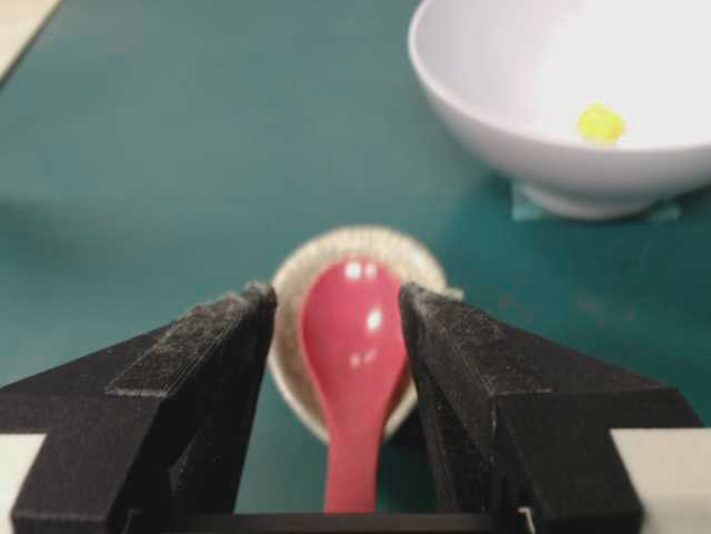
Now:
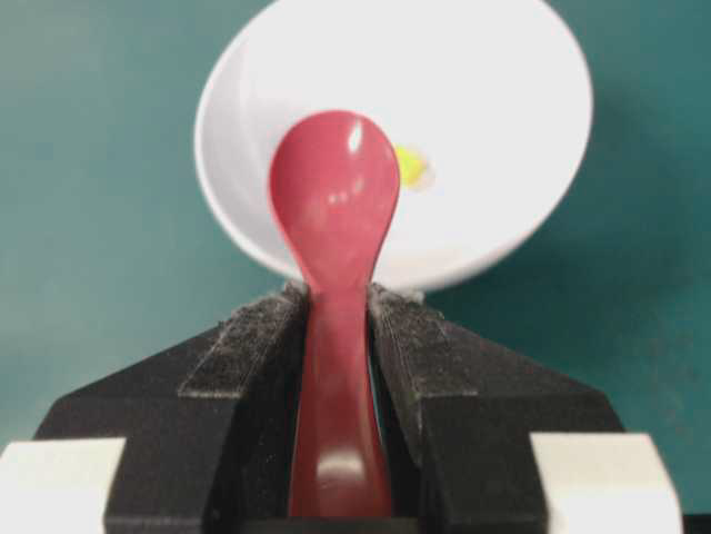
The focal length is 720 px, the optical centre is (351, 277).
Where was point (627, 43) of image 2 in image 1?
out of view
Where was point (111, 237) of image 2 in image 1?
[283, 161]
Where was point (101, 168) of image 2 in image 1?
[283, 111]
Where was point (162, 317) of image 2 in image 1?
[324, 228]
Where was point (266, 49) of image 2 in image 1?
out of view
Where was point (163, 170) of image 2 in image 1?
[346, 119]
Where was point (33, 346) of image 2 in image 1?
[182, 235]
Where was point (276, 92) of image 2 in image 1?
[488, 36]
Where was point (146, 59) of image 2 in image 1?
[342, 44]
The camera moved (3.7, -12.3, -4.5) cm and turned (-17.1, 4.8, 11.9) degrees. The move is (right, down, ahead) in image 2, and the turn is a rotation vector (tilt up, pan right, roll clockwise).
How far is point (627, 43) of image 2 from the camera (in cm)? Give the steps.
In image 1: out of view, so can't triangulate
Depth ≈ 36.2 cm
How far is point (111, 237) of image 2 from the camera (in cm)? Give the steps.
In image 1: (283, 161)
Lens distortion: small
With the camera's turn undone = (283, 161) rotated by (17.1, -4.8, -11.9) degrees = (163, -54)
Shift in y = -54 - 237 = -291 px
Pixels from centre = -54 - 277 = -331 px
Depth = (focal length · move down - pixels from centre · move ahead) / shift = (720 · (-12.3) - (-331) · (-4.5)) / (-291) = (-8856 - 1489.5) / (-291) = -10345.5 / (-291) = 35.6 cm
